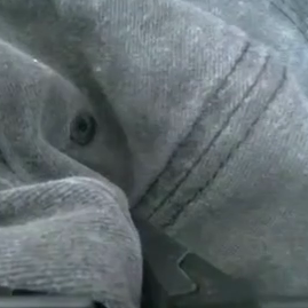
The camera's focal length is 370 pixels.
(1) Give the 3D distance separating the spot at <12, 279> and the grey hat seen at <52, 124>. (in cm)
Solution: 3.9 cm
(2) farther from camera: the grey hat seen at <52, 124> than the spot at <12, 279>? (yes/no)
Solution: yes
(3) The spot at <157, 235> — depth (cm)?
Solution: 8.5 cm
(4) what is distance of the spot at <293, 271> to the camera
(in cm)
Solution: 11.0 cm
